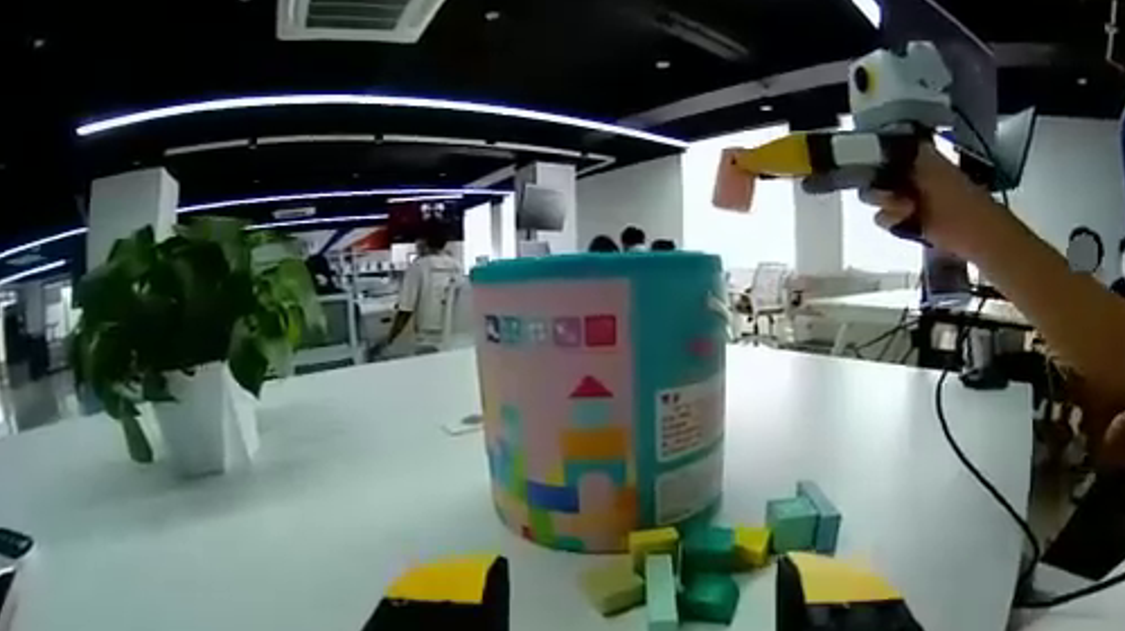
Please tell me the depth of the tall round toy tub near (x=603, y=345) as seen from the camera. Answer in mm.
286 mm, roughly.
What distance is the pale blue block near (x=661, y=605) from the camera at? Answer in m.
Looks like 0.217 m.
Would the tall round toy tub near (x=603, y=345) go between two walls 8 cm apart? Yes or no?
no
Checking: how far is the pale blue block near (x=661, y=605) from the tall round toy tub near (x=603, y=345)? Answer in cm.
Estimated: 15.2 cm.
